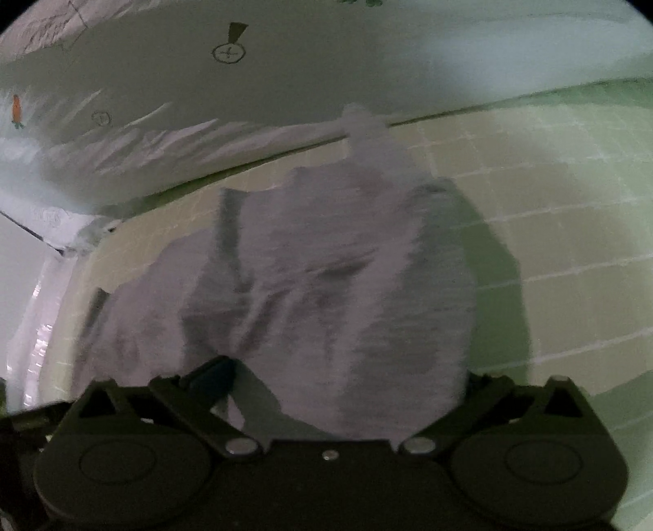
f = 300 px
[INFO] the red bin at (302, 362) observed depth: Red bin not visible
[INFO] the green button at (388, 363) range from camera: Green button not found
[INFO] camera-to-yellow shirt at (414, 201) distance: Not in this picture
